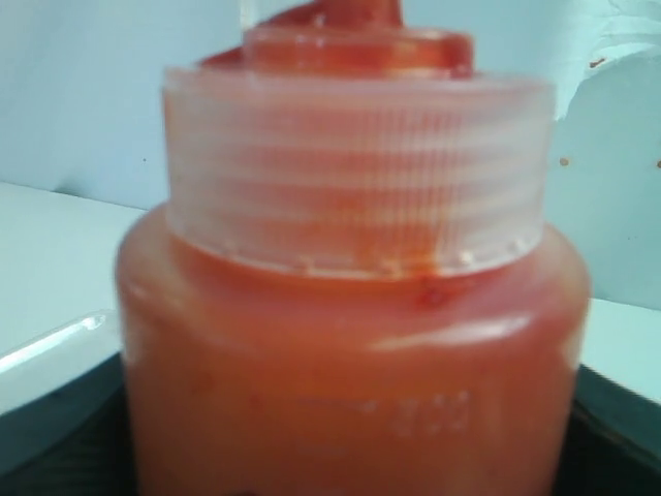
Which is closer: the point at (x=59, y=130), the point at (x=648, y=22)? Answer in JSON. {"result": "point at (x=648, y=22)"}
Please determine whether the point at (x=80, y=72) is closer to the camera than the point at (x=52, y=470). Answer in JSON. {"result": false}
Please determine how far apart the point at (x=59, y=130) and the point at (x=80, y=72) are. (in cm) Answer in JSON. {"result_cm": 9}
How far are the point at (x=76, y=264) and the point at (x=33, y=114) from each other (cm)? Answer in JSON. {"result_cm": 23}
the depth at the point at (x=122, y=221) (cm)? Answer in JSON. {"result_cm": 60}
How do the point at (x=33, y=114) and the point at (x=76, y=264) compare, which is closer to the camera? Answer in JSON. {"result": "point at (x=76, y=264)"}
What is the true 3D distance from the point at (x=648, y=22) to the point at (x=52, y=470) (cm)? Answer in JSON. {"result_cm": 44}
